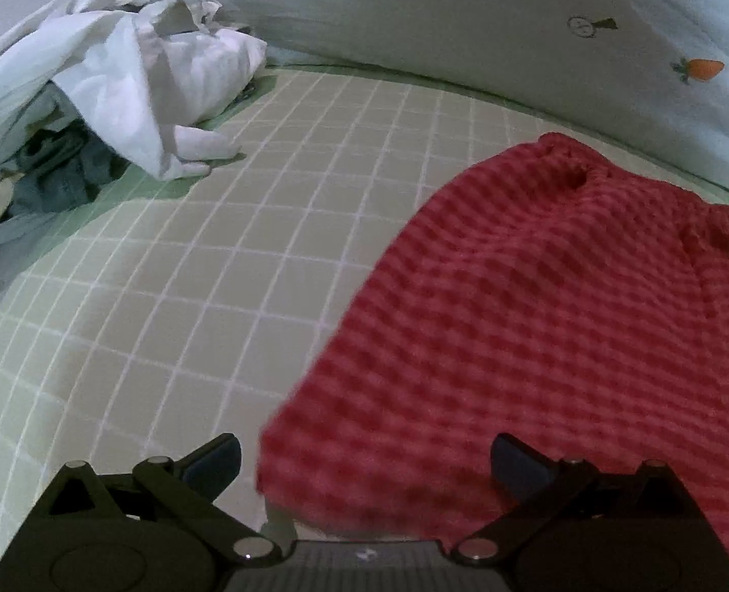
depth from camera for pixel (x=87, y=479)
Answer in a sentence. The depth of pixel (x=87, y=479) is 6.9 cm.
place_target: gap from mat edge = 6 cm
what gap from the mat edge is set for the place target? 6 cm
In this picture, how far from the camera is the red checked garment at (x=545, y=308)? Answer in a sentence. The distance from the camera to the red checked garment at (x=545, y=308) comes out to 21.8 cm.
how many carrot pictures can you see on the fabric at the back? just one
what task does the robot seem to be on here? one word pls Folding
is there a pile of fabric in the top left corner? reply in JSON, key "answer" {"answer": "yes"}
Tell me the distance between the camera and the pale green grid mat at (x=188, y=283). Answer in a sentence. Seen from the camera, the pale green grid mat at (x=188, y=283) lies at a depth of 24.2 cm.
